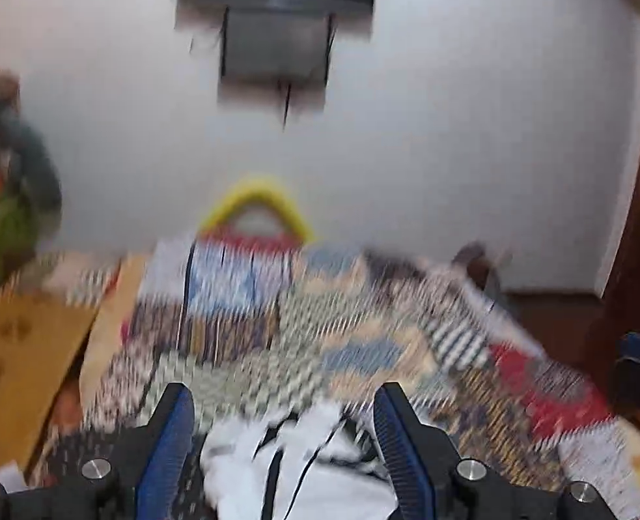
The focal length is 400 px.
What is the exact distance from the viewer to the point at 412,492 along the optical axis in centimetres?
8.2

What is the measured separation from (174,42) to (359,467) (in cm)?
155.6

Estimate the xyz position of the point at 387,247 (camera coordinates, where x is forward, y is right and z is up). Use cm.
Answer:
(182.8, 30.9, 6.0)

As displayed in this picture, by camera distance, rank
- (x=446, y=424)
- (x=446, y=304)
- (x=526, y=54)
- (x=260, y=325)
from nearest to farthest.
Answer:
(x=446, y=424), (x=260, y=325), (x=446, y=304), (x=526, y=54)

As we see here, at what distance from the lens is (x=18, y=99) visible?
1241 millimetres

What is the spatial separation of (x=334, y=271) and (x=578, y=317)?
1.92 m

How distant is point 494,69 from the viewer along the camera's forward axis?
1.56 m

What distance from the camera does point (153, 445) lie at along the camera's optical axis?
0.09m

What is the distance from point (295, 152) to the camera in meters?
1.59

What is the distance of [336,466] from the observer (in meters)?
0.34

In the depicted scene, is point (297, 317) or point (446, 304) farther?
point (446, 304)

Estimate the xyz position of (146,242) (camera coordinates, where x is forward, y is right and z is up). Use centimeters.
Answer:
(161.5, -74.4, 8.3)

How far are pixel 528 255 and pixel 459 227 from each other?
519mm

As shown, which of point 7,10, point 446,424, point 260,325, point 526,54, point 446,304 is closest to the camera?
point 446,424

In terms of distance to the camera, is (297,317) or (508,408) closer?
(508,408)

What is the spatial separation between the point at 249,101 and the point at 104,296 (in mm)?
1010

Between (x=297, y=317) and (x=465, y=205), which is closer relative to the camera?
(x=297, y=317)

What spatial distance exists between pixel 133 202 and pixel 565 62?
2.19 metres

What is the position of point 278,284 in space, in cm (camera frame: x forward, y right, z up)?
(83.0, -8.6, -5.0)

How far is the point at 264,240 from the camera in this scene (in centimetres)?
98.2

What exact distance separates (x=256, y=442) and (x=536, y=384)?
0.42 meters

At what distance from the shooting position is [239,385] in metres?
0.57

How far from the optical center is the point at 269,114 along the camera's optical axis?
1507 mm
